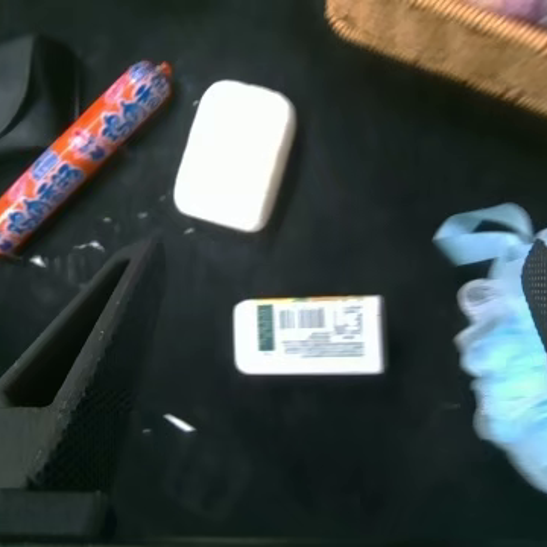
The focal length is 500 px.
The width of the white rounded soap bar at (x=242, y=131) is 6 centimetres.
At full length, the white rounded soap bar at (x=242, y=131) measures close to 9 centimetres.
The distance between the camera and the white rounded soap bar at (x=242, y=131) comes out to 30 centimetres.
